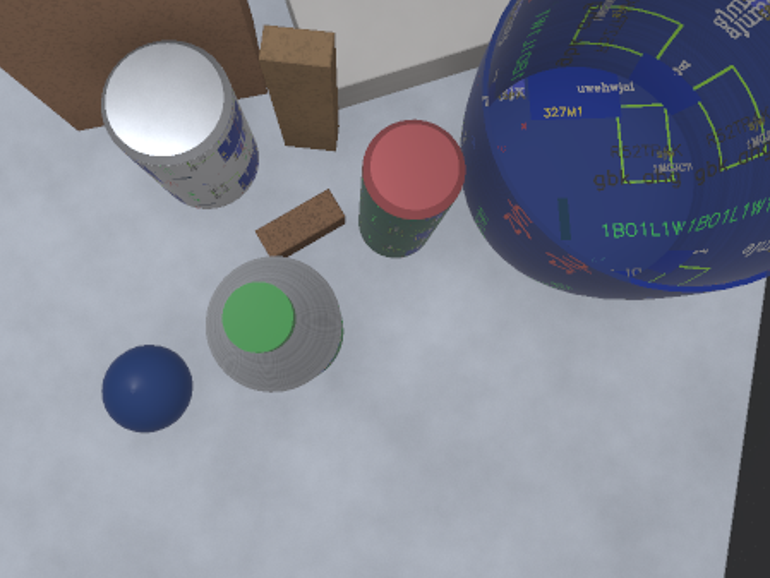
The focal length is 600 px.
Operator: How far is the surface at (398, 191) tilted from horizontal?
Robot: Roughly 0°.
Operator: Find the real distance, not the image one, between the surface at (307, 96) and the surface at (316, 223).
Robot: Roughly 91 mm.
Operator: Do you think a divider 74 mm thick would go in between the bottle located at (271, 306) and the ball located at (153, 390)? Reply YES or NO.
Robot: NO.
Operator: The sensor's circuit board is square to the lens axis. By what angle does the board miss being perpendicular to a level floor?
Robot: Roughly 83°.
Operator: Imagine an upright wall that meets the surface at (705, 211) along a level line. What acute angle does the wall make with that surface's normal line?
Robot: Roughly 76°.
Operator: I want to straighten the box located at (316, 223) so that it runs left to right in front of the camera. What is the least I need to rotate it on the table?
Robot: Roughly 31°.
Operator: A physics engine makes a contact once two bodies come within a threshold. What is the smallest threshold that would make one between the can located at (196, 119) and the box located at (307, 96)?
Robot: Roughly 20 mm.
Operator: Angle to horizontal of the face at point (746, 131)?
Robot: Roughly 82°.
